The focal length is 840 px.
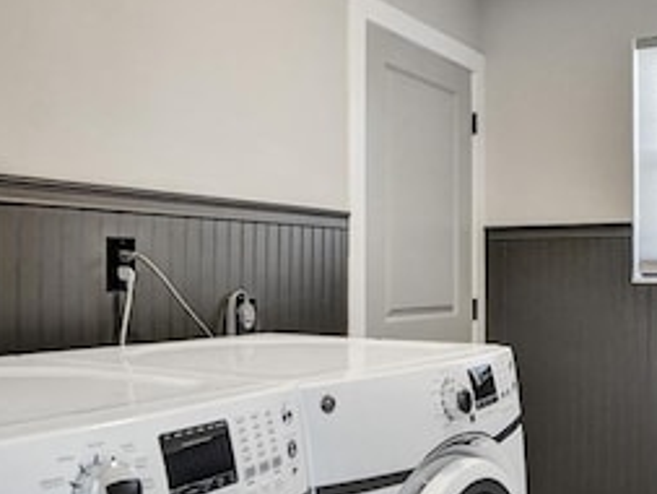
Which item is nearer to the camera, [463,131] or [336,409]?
[336,409]

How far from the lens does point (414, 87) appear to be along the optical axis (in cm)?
299

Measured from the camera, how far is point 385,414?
1.19 m

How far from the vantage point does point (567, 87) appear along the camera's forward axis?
3236mm

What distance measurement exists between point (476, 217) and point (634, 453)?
3.58 ft

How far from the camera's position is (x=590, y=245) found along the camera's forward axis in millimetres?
3132

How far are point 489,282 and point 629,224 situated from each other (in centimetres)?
62

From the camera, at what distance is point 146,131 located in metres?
1.98

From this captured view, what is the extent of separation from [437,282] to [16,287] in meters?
1.72

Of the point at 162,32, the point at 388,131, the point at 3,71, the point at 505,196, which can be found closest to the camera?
the point at 3,71

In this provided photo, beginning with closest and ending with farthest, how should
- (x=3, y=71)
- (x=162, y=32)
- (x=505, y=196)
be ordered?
(x=3, y=71) → (x=162, y=32) → (x=505, y=196)

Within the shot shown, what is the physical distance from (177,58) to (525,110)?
172 cm

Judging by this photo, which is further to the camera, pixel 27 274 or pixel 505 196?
pixel 505 196

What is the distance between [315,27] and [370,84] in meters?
0.31

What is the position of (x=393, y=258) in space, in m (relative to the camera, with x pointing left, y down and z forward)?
(-0.23, 0.04, 2.84)

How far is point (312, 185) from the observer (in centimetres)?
248

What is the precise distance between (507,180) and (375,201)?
0.84m

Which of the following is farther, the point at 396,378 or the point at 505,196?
the point at 505,196

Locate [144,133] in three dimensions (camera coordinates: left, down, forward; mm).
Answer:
(413, -255, 1974)

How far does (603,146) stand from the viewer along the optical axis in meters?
3.14

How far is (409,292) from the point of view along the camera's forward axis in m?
2.93

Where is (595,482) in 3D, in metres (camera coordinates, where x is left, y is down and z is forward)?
(-1.01, 0.89, 3.08)

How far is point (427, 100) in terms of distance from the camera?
3.06 metres
